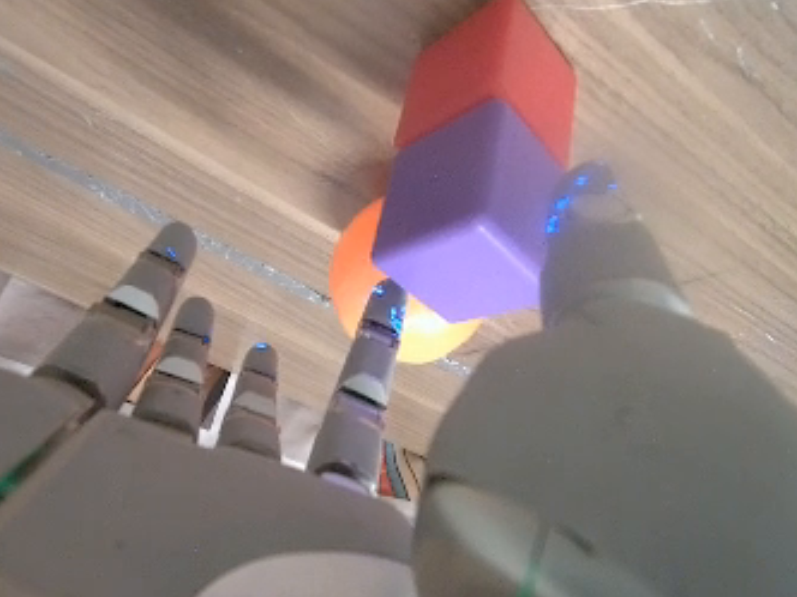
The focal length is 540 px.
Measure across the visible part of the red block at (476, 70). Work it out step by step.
Real span: about 5.1 cm
Opposite edges: (415, 64), (575, 82)
Span in the image = sqrt((575 - 415)^2 + (82 - 64)^2) = 161 px
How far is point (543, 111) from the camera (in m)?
0.16
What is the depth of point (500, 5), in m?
0.16
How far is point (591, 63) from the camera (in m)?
0.18
